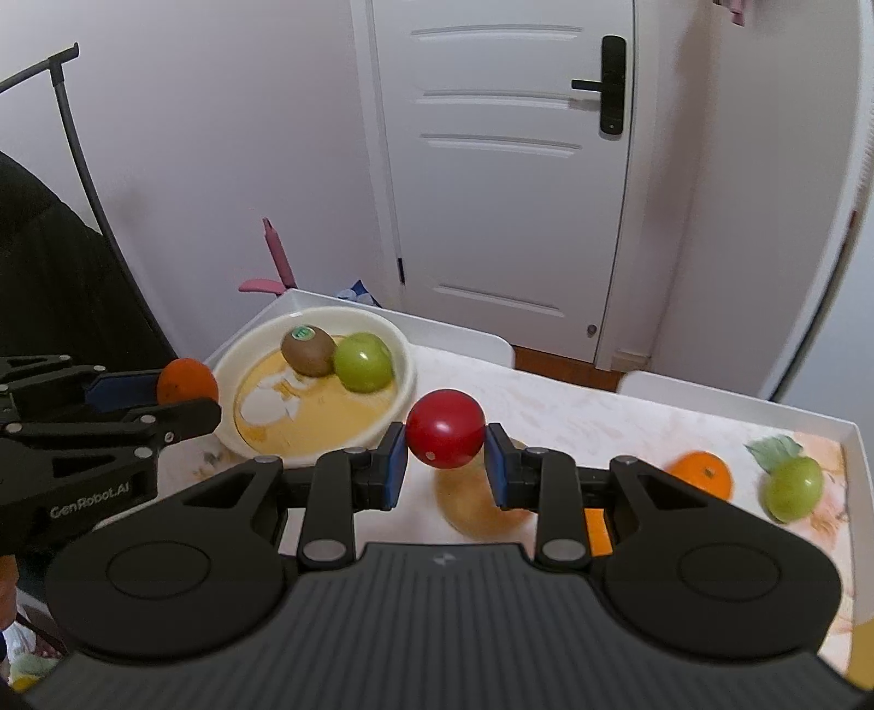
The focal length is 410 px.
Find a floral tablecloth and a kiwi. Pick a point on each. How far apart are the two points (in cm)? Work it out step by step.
Floral tablecloth: at (574, 404), depth ≈ 34.7 cm
Kiwi: at (308, 349), depth ≈ 37.2 cm
Difference in the image plane ≈ 24.9 cm
Depth difference = 37.2 − 34.7 = 2.5 cm
Distance = √(difference in the image plane² + depth difference²) = √(24.9² + 2.5²) = 25.0 cm
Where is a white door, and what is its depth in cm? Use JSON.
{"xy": [507, 163], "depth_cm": 111.1}
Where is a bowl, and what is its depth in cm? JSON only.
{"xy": [401, 341], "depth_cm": 38.1}
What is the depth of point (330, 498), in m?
0.074
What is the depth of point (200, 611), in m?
0.038
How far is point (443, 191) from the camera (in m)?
1.256
